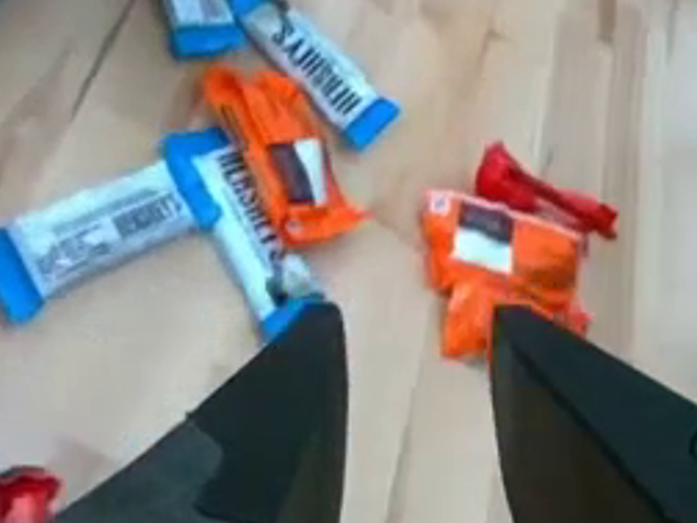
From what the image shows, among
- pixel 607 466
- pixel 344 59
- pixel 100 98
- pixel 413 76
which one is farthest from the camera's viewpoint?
pixel 413 76

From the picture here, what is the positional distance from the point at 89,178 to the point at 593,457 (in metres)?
0.302

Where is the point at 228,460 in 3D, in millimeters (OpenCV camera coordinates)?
(-9, 15, 69)

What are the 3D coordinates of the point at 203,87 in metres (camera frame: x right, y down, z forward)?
(-0.063, -0.075, 0.380)

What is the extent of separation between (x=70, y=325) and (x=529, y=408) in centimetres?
26.1

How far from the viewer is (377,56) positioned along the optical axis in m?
0.448

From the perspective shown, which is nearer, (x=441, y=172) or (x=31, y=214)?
(x=31, y=214)

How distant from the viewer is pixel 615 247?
0.486m

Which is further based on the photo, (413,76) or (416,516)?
(413,76)

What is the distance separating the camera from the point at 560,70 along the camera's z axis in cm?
51.9

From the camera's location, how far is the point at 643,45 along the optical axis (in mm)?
573

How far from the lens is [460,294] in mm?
407

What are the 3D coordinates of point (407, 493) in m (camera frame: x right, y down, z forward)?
(0.024, 0.093, 0.370)

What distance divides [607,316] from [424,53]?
16.6cm

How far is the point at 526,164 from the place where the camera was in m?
0.476

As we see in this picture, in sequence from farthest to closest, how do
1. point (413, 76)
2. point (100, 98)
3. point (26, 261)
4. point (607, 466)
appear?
point (413, 76) → point (100, 98) → point (26, 261) → point (607, 466)

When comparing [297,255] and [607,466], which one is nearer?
[607,466]

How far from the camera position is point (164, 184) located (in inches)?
13.76

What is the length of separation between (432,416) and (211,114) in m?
0.161

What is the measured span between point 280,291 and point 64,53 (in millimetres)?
131

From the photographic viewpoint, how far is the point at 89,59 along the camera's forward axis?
14.36 inches

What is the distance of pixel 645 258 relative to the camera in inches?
19.57

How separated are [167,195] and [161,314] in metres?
0.046
